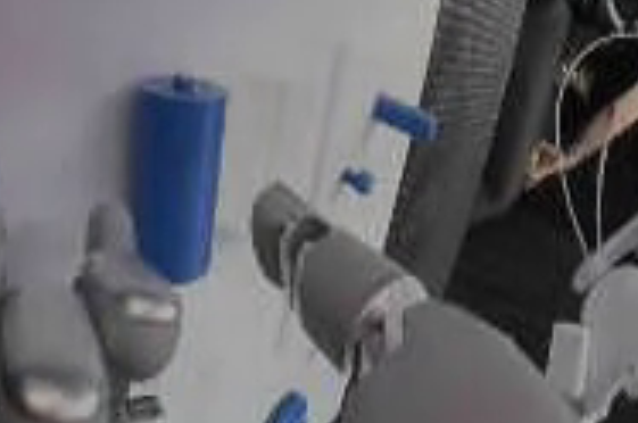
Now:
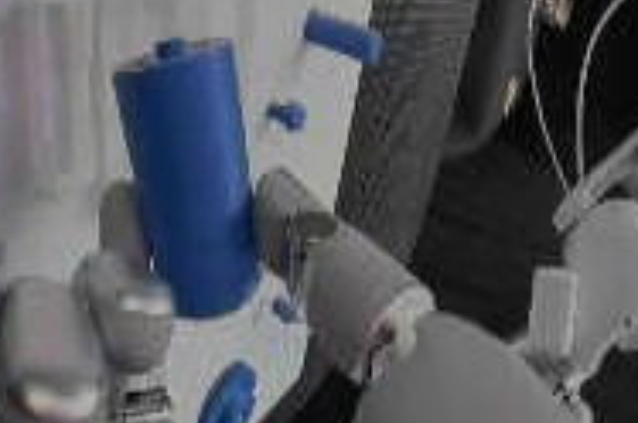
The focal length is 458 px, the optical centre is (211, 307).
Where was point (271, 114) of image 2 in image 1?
[344, 179]
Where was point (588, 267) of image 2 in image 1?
[599, 325]
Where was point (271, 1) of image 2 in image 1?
[349, 86]
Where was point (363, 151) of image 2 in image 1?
[405, 214]
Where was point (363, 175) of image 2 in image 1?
[403, 236]
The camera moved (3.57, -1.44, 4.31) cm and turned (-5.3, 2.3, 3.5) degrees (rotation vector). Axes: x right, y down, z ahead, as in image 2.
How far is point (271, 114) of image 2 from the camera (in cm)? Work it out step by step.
In image 1: (344, 179)
Lens distortion: too large to triangulate
Depth ≈ 23.6 cm
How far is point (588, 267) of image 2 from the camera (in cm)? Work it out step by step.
In image 1: (599, 325)
Lens distortion: too large to triangulate
Depth ≈ 24.8 cm
